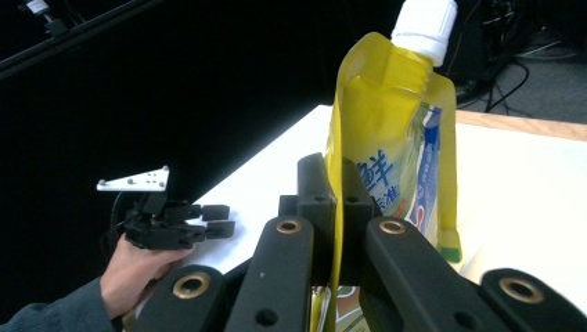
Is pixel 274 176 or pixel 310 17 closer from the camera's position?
pixel 274 176

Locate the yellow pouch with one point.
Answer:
[395, 139]

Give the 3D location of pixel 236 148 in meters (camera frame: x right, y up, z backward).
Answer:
(-0.228, 0.074, -1.224)

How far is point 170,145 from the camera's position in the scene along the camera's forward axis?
1.06 meters

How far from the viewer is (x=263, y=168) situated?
0.56 meters

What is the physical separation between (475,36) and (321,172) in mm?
1645

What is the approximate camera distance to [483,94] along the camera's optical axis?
147.4 cm

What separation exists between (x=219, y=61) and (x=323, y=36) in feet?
1.81

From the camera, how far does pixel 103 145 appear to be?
3.067 ft

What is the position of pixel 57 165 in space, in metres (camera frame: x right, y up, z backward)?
(-0.688, 0.004, -0.873)

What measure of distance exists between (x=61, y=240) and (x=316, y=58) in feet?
3.95

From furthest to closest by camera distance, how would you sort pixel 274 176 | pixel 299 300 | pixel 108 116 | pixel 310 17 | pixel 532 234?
pixel 310 17 → pixel 108 116 → pixel 274 176 → pixel 532 234 → pixel 299 300

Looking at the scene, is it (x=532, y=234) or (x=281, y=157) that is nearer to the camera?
(x=532, y=234)

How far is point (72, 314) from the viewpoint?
346mm

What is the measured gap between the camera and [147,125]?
100.2cm

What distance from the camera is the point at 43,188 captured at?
864mm

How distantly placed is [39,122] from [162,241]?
2.442 feet

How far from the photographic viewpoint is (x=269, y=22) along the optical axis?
3.937 feet
